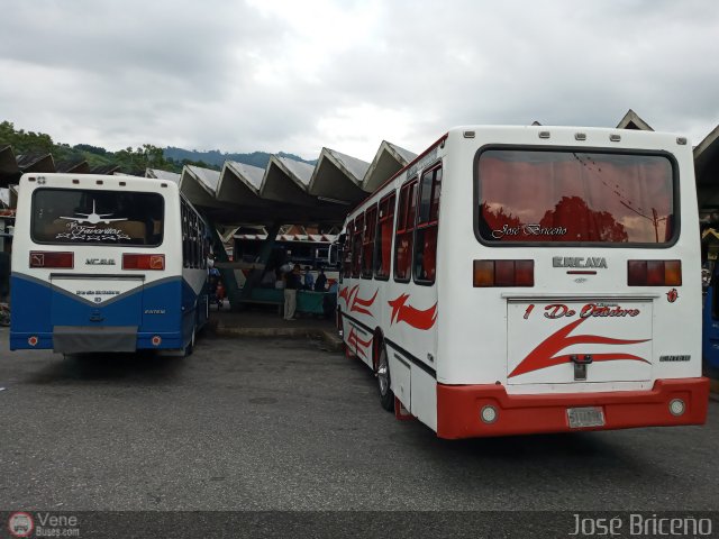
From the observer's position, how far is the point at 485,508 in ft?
14.2

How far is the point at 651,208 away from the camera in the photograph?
4.98 meters

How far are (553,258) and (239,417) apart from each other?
4.02m

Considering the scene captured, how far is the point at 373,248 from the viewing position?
27.1 ft

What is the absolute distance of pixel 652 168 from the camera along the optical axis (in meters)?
5.01

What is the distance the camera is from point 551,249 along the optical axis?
4.77m

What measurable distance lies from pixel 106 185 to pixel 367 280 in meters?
3.84

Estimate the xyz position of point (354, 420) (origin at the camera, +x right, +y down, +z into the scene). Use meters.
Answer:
(-0.06, 1.71, 6.87)

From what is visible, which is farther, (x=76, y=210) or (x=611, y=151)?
(x=76, y=210)

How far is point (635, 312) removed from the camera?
4852 millimetres

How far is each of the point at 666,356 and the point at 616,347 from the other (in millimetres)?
440

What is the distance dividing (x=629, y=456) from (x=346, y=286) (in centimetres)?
610

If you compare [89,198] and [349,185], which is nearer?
[89,198]

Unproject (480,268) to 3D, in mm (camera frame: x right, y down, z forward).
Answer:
(926, -4, 4668)

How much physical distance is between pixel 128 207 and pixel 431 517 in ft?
20.4

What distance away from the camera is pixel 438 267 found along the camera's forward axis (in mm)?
4773

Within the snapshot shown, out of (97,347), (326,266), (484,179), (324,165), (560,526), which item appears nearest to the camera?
(560,526)

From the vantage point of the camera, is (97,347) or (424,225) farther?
(97,347)

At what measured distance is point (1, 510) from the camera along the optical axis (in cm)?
413

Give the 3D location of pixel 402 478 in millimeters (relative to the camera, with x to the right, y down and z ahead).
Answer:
(350, 1694, 4922)

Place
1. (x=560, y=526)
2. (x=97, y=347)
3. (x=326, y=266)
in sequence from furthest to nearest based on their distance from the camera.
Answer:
(x=326, y=266) → (x=97, y=347) → (x=560, y=526)

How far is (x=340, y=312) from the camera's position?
467 inches

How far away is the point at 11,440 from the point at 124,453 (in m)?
1.20
